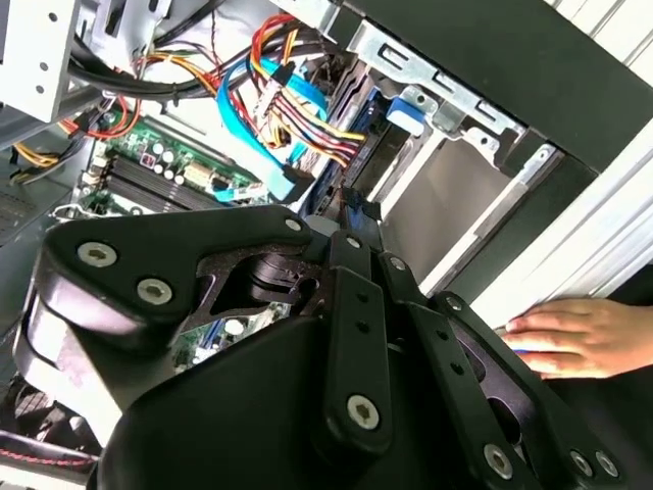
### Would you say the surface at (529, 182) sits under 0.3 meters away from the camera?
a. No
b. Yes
b. Yes

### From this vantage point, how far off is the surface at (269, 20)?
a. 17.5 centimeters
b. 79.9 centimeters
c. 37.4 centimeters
a. 17.5 centimeters

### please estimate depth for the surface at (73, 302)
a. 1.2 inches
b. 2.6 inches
b. 2.6 inches

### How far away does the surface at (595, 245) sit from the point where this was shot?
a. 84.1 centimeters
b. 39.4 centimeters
b. 39.4 centimeters

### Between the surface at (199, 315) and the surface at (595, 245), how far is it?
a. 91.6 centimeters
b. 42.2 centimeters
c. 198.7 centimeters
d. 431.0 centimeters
b. 42.2 centimeters

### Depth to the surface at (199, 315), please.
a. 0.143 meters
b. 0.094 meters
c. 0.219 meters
b. 0.094 meters

